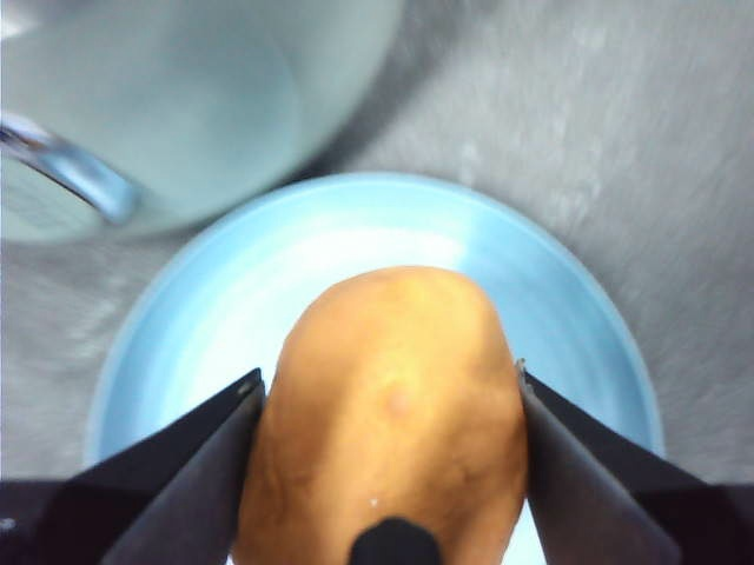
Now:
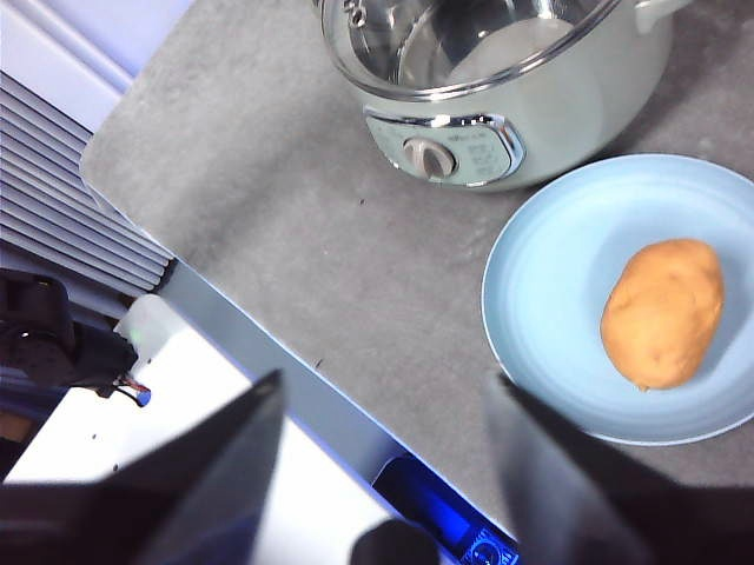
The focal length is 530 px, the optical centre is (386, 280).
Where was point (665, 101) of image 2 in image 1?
[408, 73]
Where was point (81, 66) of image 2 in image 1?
out of view
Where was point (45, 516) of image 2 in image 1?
on the gripper
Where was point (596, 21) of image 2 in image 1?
out of view
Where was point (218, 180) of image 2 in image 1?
out of view
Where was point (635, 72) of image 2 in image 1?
[341, 19]
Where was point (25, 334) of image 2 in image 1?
out of view
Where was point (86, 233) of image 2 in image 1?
out of view
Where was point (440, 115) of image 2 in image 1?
out of view
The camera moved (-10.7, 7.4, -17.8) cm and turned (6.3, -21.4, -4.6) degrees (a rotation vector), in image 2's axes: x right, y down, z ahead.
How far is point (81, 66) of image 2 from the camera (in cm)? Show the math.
Same point in image 1: out of view, so can't triangulate
Depth ≈ 129.7 cm
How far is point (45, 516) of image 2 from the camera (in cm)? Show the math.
Same point in image 1: it moves with the camera, so can't triangulate
Depth ≈ 5.3 cm
